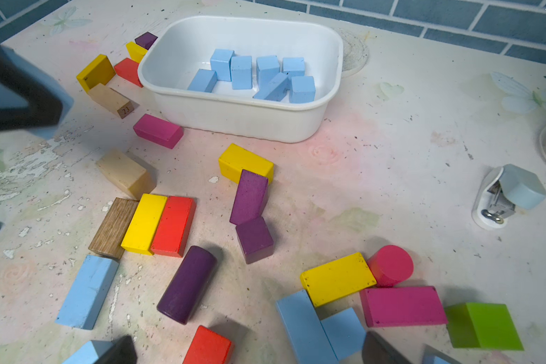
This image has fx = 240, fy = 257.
Between the yellow block at (344, 276) and the blue block at (315, 357), the object the gripper's fingertips would have to travel farther to reach is the yellow block.
To place the white tub at (222, 110) at the yellow block at (344, 276), the robot would have to move it horizontally to the right in the image.
Vertical direction in the photo, the yellow block at (344, 276) to the white tub at (222, 110): up.
Pushing the blue block at (315, 357) to the white tub at (222, 110) moves it, in depth from the camera, farther
